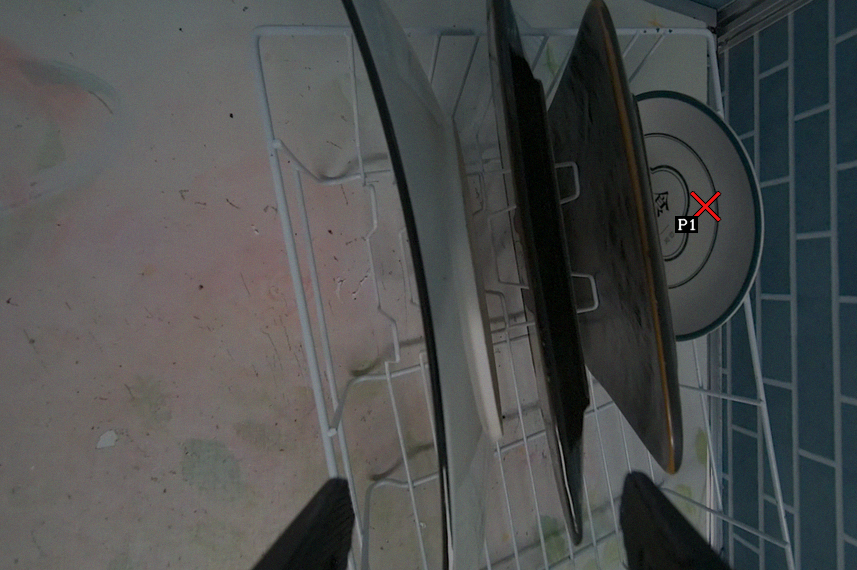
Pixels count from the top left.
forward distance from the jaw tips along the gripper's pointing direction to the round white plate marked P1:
22 centimeters
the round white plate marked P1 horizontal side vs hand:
Right
